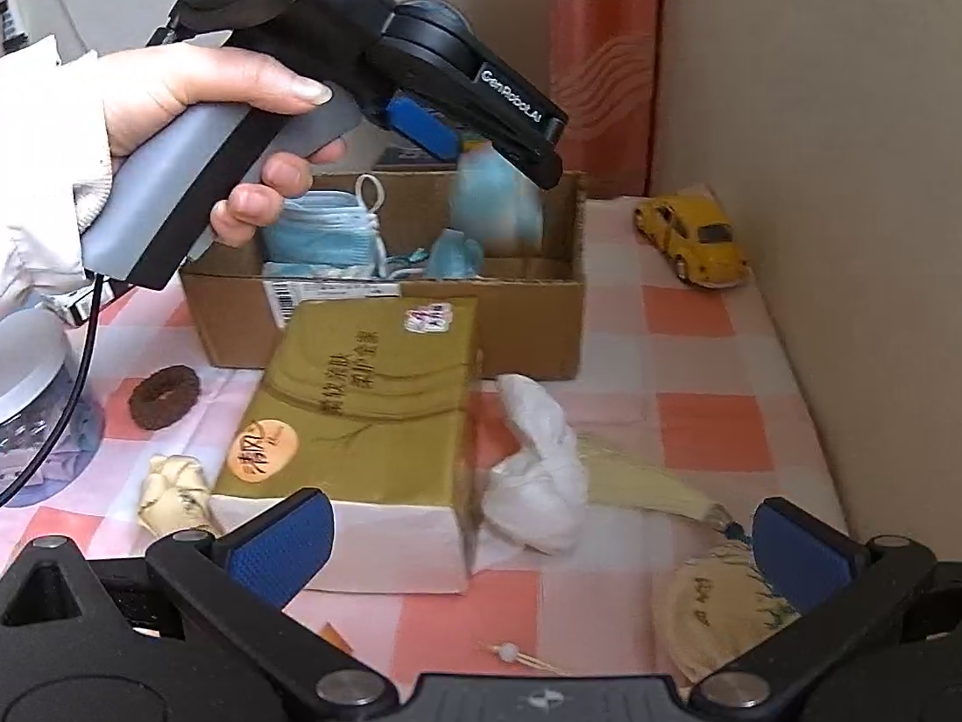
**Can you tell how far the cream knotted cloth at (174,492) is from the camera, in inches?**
About 9.8 inches from the camera.

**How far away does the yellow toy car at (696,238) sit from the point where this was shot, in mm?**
431 millimeters from the camera.

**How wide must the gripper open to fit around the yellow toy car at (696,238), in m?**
0.053 meters, roughly.

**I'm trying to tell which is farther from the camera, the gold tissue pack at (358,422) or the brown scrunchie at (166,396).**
The brown scrunchie is deeper.

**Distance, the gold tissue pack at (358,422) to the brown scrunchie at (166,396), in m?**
approx 0.165 meters

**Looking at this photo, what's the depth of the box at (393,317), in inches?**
Maybe 11.8 inches.

